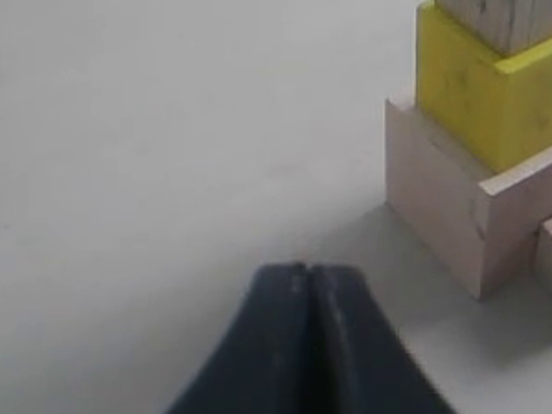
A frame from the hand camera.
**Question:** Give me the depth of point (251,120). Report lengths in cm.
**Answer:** It's 55.5 cm away.

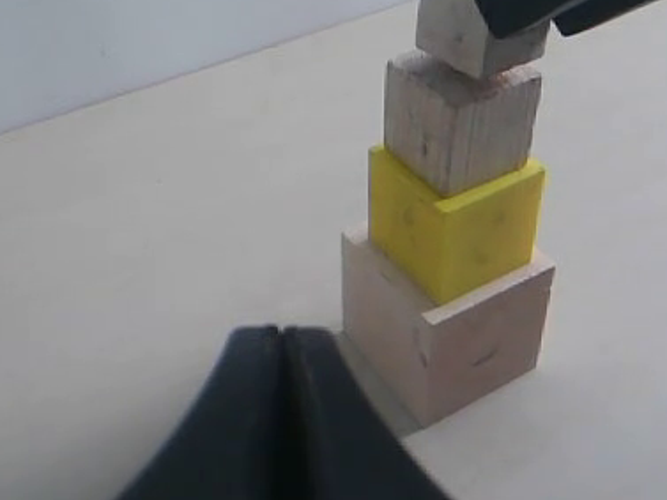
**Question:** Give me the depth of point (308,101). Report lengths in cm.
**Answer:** It's 64.9 cm away.

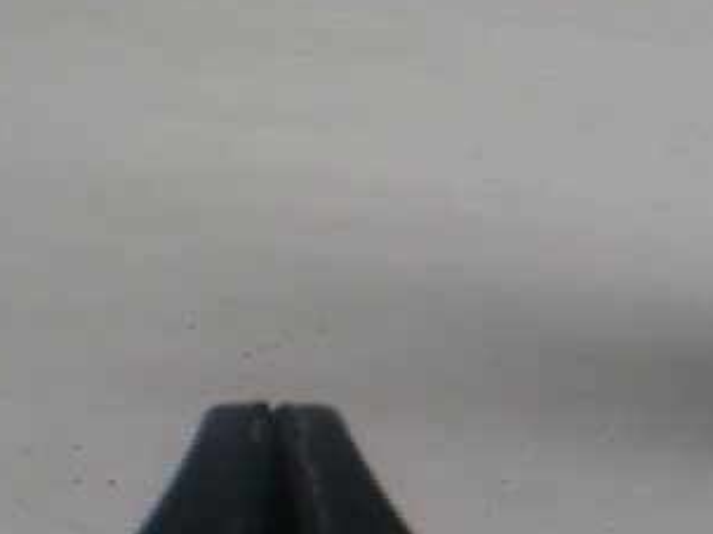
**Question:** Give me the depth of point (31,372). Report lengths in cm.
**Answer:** It's 32.7 cm away.

